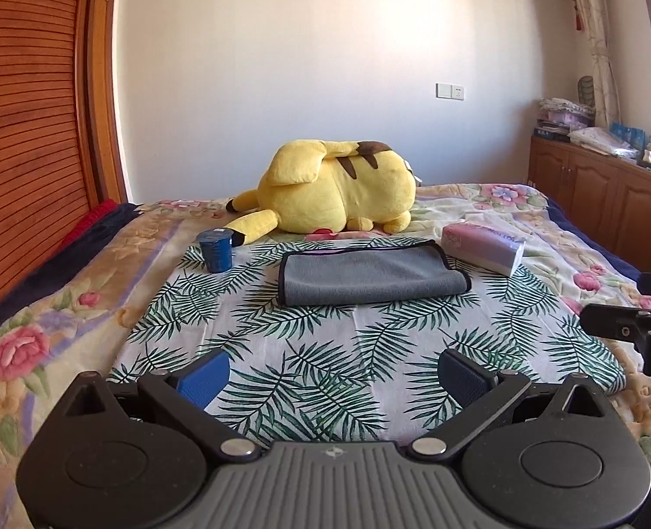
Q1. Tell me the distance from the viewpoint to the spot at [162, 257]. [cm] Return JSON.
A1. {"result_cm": 64.4}

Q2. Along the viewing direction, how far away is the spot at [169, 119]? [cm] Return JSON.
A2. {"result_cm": 155.4}

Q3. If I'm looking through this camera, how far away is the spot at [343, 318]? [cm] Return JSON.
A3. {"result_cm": 43.7}

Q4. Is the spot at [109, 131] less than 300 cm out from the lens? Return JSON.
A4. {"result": true}

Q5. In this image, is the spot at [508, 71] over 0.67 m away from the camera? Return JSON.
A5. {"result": true}

